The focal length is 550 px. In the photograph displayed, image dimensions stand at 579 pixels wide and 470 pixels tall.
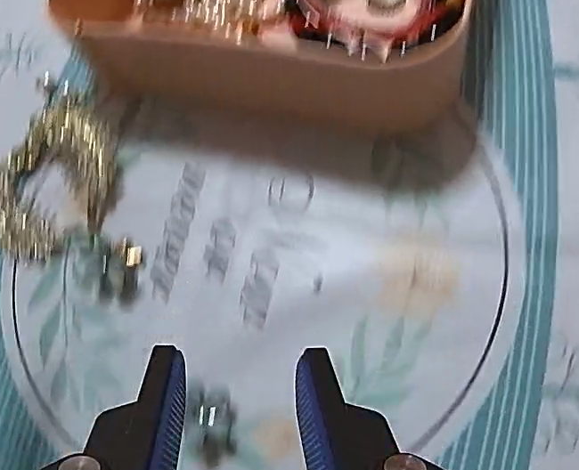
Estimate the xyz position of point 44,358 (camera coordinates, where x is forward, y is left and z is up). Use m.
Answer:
(0.194, 0.095, -0.049)

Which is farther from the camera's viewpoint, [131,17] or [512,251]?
[131,17]

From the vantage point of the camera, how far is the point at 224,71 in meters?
0.194

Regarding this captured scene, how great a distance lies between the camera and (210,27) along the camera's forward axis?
233 mm

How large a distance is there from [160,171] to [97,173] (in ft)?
0.085

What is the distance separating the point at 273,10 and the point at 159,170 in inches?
3.64

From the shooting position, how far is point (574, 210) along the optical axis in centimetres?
17.9

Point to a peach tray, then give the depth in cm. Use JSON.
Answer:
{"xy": [286, 76], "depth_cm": 18.4}

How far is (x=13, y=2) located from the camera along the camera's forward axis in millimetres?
291

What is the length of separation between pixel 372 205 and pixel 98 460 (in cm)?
14.0

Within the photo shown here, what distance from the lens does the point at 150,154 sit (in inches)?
8.70

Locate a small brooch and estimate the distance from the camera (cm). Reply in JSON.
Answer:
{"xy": [215, 428], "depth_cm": 17.3}

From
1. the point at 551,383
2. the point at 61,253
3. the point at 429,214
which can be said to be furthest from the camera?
the point at 61,253

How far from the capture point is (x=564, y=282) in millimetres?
171

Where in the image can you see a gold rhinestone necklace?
(45,183)

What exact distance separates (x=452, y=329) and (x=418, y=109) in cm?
7.7

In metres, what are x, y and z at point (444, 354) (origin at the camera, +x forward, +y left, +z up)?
(0.170, -0.051, -0.039)

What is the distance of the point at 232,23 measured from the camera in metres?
0.234

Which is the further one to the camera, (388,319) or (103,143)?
(103,143)

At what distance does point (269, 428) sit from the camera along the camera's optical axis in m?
0.171
